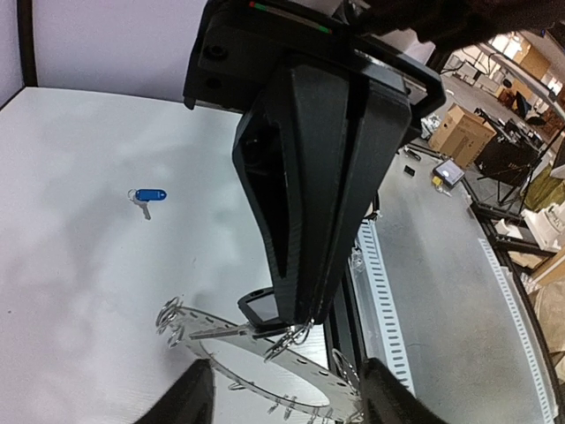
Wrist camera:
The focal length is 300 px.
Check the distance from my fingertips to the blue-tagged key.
41 centimetres.
